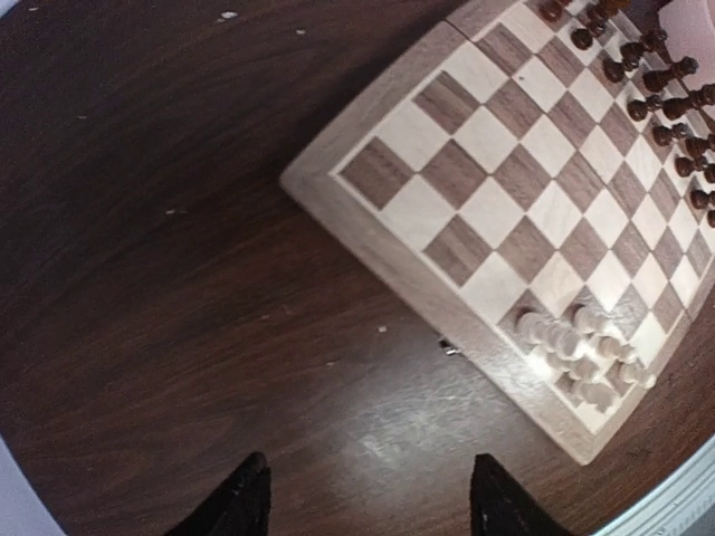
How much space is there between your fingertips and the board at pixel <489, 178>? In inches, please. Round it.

7 inches

